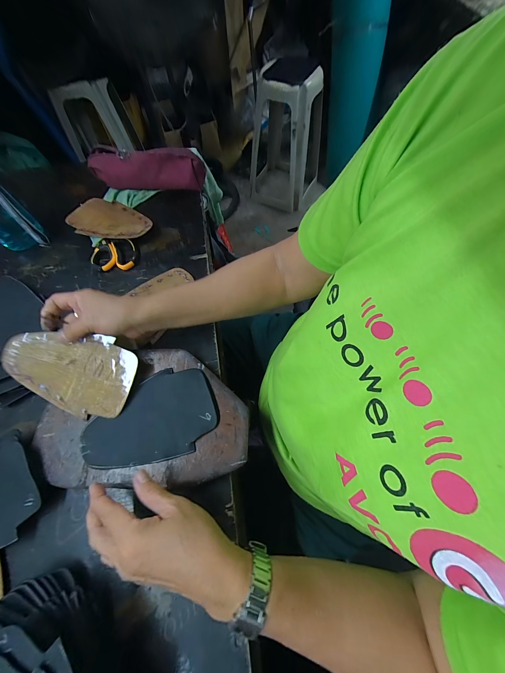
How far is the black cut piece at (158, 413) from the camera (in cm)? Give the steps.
Endpoints: (81, 446), (216, 401)
True span ~ 18.3 cm
Span in pixels = sqrt((216 - 81)**2 + (446 - 401)**2) = 142 px
Focal length ~ 250 px
Distance = focal length * true span / span in pixels = 250 * 18.3 / 142 = 32.2 cm
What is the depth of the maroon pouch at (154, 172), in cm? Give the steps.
Endpoints: (88, 167), (206, 169)
True span ~ 23.8 cm
Span in pixels = sqrt((206 - 88)**2 + (169 - 167)**2) = 118 px
Distance = focal length * true span / span in pixels = 250 * 23.8 / 118 = 50.4 cm
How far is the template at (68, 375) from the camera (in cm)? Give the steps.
Endpoints: (0, 359), (137, 368)
True span ~ 18.0 cm
Span in pixels = sqrt((137 - 0)**2 + (368 - 359)**2) = 137 px
Distance = focal length * true span / span in pixels = 250 * 18.0 / 137 = 32.8 cm
